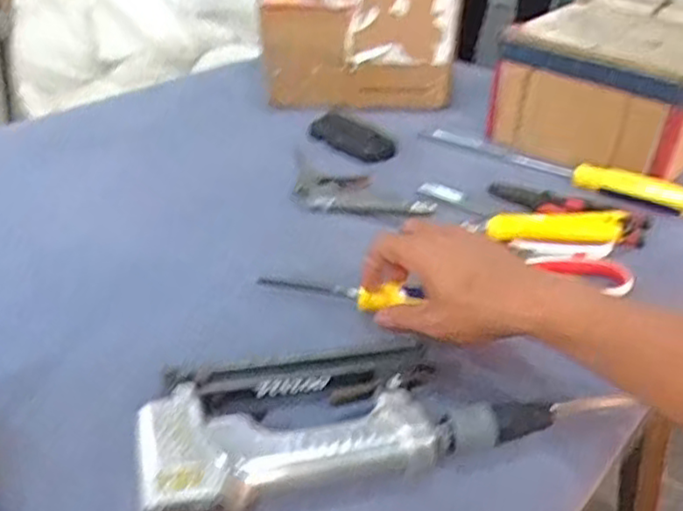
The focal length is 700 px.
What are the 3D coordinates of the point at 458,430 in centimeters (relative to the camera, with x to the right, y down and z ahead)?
(7.1, 10.6, 42.5)

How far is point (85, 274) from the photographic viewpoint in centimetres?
59.0

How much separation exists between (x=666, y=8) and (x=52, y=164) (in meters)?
1.31

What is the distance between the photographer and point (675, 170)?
80.3cm

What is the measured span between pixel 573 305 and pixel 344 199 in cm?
29.9

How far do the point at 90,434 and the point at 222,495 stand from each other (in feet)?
0.44

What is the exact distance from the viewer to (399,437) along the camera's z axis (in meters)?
0.41

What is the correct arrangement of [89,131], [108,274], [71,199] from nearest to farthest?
[108,274], [71,199], [89,131]

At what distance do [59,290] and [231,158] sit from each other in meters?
0.24

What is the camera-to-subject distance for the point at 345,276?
573 mm

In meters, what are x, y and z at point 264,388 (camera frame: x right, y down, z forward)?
(-0.050, 0.086, 0.452)

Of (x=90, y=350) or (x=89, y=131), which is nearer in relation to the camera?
(x=90, y=350)

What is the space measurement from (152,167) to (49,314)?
0.22 m

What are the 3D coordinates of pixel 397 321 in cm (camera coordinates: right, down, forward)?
(4.1, 4.8, 50.5)

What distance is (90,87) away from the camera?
1.60m

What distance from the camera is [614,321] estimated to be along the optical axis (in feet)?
1.36

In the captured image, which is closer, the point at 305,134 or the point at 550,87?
the point at 550,87

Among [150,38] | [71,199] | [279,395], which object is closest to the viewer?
[279,395]

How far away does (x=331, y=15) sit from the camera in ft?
2.59

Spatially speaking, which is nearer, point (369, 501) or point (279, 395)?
point (369, 501)

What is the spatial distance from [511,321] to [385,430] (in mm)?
103

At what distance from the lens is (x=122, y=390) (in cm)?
49.3

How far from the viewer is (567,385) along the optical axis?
490mm
